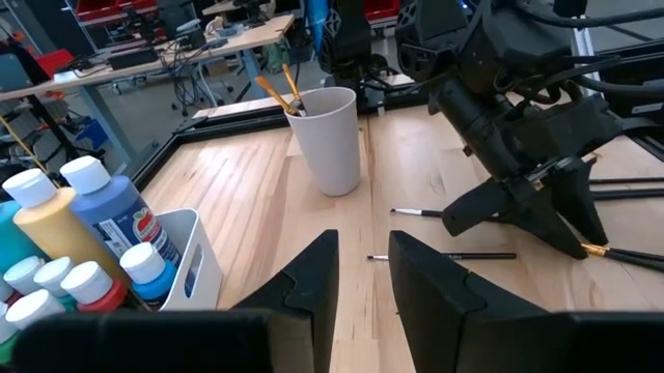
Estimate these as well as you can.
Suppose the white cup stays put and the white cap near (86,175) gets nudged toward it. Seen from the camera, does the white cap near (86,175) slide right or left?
right
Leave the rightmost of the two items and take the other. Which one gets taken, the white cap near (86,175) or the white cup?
the white cap
